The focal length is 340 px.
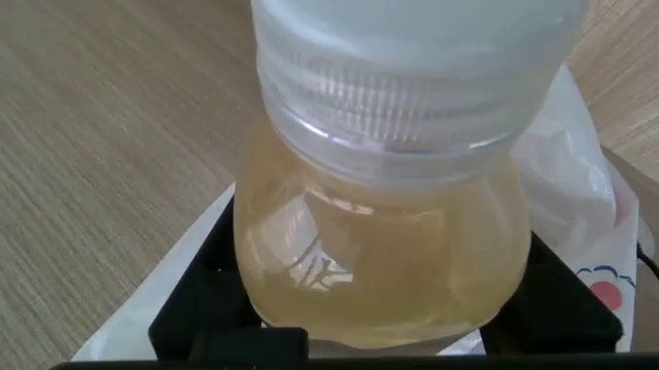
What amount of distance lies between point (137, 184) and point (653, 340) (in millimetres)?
286

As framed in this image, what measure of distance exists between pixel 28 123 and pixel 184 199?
0.09 metres

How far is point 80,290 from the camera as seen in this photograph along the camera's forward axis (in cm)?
14.1

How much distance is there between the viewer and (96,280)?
0.471 feet

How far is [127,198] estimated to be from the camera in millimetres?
162

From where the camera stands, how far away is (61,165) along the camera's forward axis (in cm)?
16.3

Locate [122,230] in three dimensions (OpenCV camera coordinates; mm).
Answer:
(-96, 23, 155)

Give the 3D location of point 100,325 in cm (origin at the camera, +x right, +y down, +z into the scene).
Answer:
(-9.5, 6.0, 13.7)

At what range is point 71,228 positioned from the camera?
0.15m

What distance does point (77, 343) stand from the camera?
133 millimetres

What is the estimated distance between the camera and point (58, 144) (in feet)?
0.55

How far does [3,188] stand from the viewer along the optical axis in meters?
0.15

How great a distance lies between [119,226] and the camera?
15.5 centimetres

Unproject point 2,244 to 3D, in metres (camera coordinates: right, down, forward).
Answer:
(-0.141, 0.027, 0.143)
